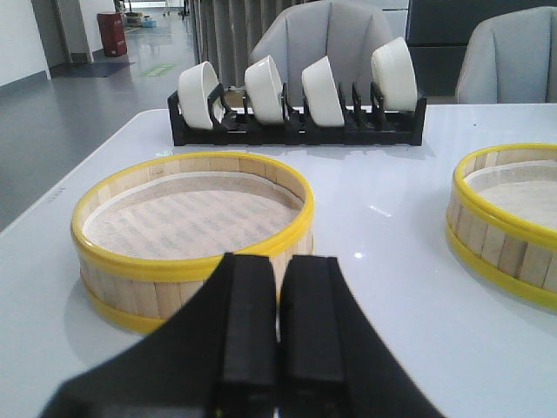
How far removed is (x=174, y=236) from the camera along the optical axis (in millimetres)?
412

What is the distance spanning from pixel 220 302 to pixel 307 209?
29.6 centimetres

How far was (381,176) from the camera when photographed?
58.5 cm

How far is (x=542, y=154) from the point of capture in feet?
1.655

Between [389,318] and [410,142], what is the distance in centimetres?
39.6

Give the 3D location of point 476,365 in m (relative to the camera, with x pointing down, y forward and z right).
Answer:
(0.123, 0.303, 0.139)

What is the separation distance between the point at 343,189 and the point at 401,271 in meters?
0.176

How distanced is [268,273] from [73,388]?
51mm

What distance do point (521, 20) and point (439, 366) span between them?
38.36 inches

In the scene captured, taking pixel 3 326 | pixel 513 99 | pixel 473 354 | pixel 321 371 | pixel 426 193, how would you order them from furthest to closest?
1. pixel 513 99
2. pixel 426 193
3. pixel 3 326
4. pixel 473 354
5. pixel 321 371

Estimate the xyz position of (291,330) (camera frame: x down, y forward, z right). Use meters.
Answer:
(0.027, 0.083, 0.002)

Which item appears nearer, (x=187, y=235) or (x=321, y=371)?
(x=321, y=371)

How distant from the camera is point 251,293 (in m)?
0.095

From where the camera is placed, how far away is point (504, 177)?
1.605ft

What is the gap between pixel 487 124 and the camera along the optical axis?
30.00 inches

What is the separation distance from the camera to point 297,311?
0.089m

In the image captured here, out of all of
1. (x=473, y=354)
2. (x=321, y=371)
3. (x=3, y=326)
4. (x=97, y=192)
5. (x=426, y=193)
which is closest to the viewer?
(x=321, y=371)

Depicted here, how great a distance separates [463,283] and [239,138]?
1.396 ft

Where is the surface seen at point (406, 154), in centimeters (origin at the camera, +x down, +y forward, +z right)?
(-5.3, 65.0, 19.3)

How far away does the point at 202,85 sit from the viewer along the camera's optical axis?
67.7 centimetres

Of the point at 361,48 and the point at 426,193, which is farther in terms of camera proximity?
the point at 361,48

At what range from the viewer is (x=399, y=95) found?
2.173 ft
